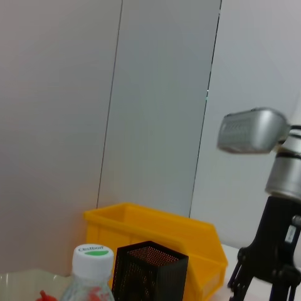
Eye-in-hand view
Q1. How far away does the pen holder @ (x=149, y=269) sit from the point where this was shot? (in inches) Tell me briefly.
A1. Maybe 19 inches.

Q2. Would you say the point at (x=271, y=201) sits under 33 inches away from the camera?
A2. yes

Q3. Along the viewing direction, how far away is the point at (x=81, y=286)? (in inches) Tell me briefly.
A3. Maybe 11 inches.

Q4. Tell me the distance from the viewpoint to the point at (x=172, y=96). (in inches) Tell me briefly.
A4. The point at (x=172, y=96) sits about 35 inches away.

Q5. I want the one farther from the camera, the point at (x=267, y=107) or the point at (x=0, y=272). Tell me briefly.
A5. The point at (x=267, y=107), by depth.

